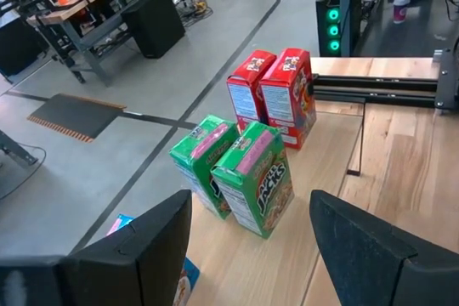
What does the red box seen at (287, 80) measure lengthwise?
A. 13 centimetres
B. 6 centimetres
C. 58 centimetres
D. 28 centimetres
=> A
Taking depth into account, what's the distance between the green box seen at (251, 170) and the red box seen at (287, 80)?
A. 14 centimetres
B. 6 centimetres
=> A
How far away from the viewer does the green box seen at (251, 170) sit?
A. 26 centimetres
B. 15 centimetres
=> A
